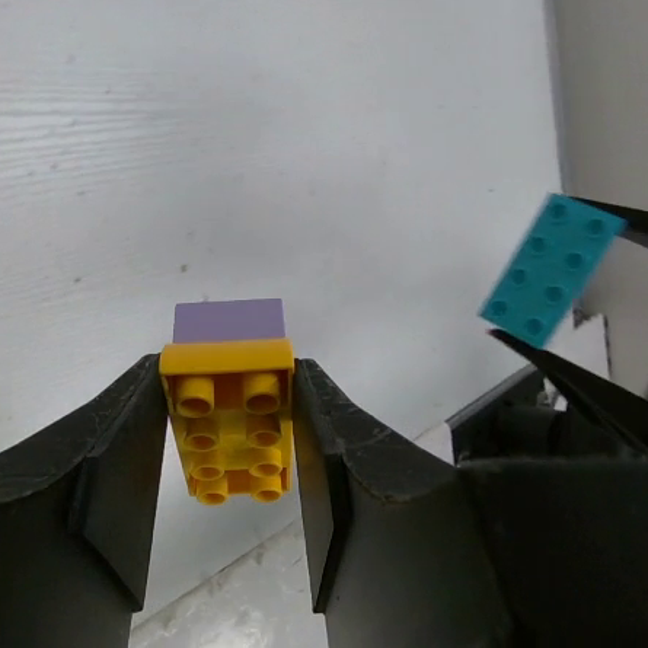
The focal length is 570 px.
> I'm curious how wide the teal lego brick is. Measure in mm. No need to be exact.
Looks like 31 millimetres.
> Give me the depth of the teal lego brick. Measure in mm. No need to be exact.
The teal lego brick sits about 245 millimetres away.
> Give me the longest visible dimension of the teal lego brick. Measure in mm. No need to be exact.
It's 63 millimetres long.
